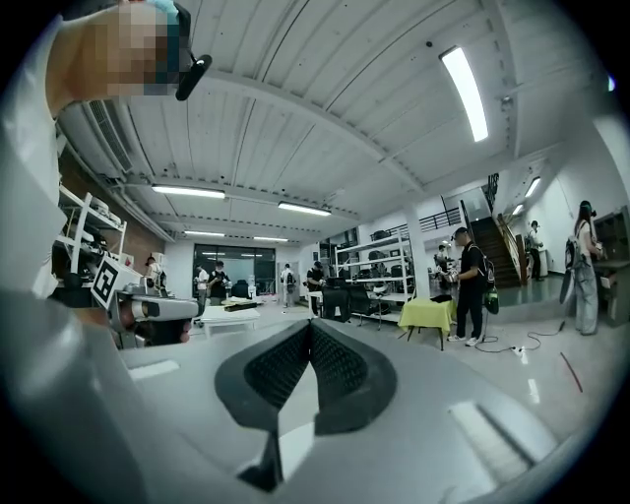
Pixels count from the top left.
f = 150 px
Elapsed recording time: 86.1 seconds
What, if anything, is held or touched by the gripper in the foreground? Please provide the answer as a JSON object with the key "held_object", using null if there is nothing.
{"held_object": null}
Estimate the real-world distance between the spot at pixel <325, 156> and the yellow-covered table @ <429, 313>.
It's about 2.74 metres.
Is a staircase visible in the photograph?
Yes, a staircase is visible on the right side of the photograph.
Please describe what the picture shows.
The picture is a fisheye view over a gripper's dark jaws into a large, bright indoor workspace with several people, shelving, tables and a staircase.
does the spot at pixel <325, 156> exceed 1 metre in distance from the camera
yes
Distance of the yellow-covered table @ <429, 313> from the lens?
Approximately 1.65 metres.
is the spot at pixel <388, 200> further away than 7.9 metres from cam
no
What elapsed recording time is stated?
86.1 seconds
